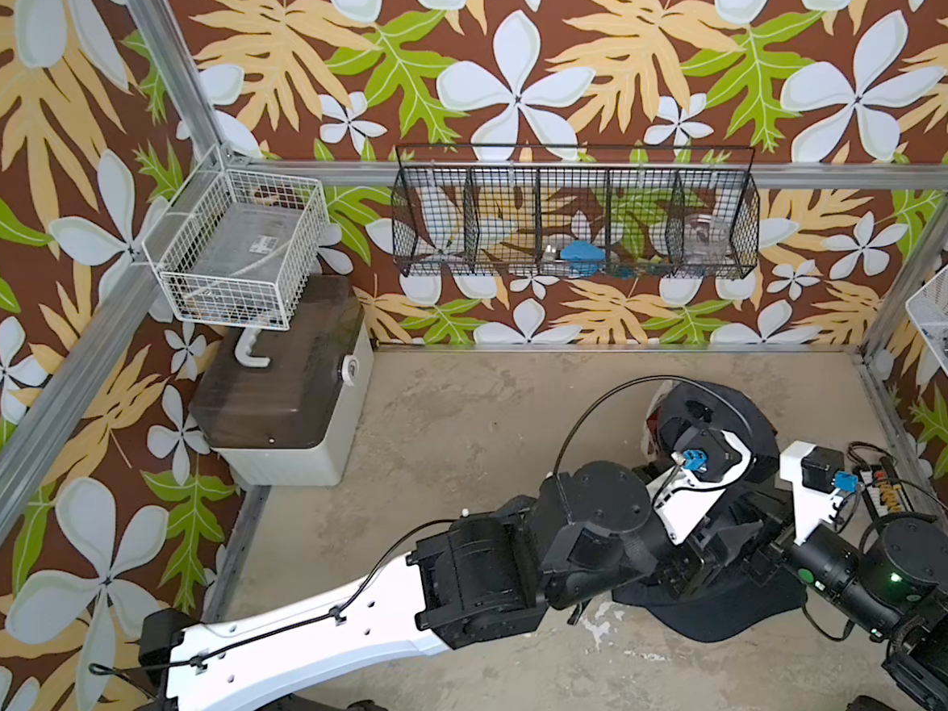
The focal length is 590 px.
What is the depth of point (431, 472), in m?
1.05
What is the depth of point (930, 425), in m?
1.09
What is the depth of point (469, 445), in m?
1.08
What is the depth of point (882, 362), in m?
1.26
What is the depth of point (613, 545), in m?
0.39
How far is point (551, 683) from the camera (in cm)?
83.0
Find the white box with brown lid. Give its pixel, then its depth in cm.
(275, 406), 93.6 cm
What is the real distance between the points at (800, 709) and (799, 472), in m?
0.47
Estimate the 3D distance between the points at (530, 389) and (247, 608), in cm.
60.3
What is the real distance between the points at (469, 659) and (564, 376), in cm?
56.5
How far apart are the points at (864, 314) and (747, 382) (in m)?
0.29
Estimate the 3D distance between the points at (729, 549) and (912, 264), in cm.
89.7
